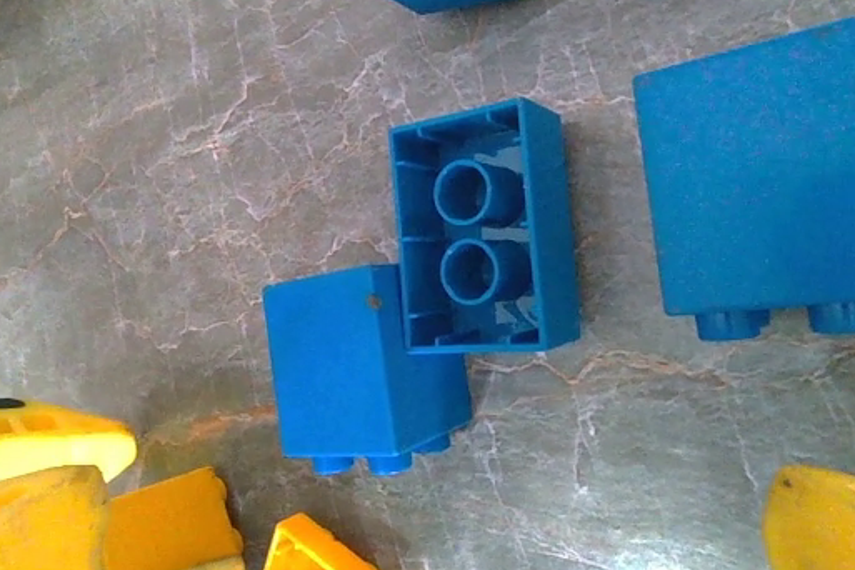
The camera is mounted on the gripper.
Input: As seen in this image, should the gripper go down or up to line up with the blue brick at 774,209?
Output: up
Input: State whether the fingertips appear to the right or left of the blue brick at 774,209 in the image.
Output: left
